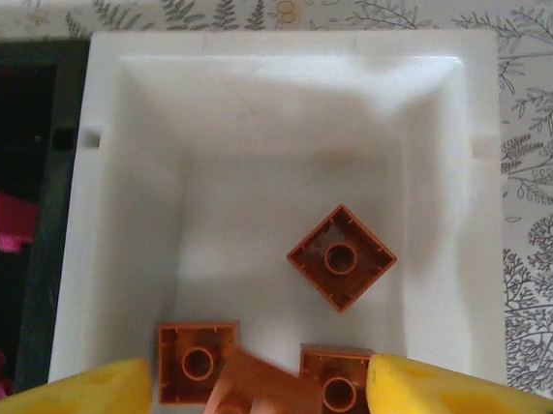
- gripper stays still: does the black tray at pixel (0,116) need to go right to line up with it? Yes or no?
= Yes
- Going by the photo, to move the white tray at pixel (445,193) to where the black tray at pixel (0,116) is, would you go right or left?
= left
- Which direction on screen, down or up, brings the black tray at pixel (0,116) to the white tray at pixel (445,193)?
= down
